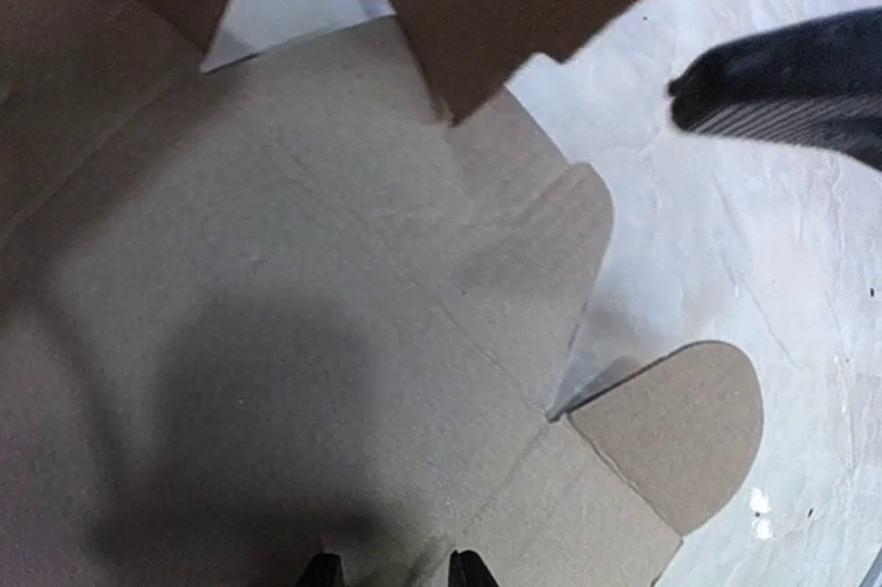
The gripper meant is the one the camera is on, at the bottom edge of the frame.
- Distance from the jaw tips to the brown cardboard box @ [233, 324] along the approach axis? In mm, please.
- I'd say 20 millimetres.
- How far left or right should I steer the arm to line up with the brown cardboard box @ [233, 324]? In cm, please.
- Around 2.8 centimetres left.
